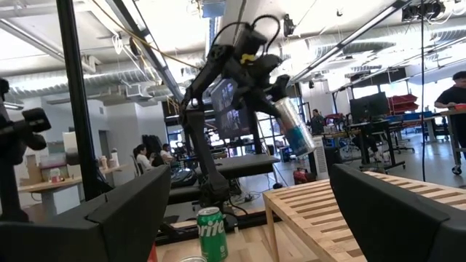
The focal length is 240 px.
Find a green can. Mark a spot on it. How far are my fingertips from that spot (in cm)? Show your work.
Where the fingertips would meet: pixel (254, 173), depth ≈ 10.9 cm
Green can: pixel (211, 229), depth ≈ 55.8 cm
Ahead = object depth - fingertip depth = 55.8 - 10.9 = 44.9 cm
Right of the fingertips ≈ -5.8 cm
Down from the fingertips ≈ 20.8 cm
Total distance = √(ahead² + right² + down²) = √(44.9² + (-5.8)² + 20.8²) = 49.8 cm
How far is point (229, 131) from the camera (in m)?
1.498
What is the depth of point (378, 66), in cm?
554.2
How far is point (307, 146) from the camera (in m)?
0.518
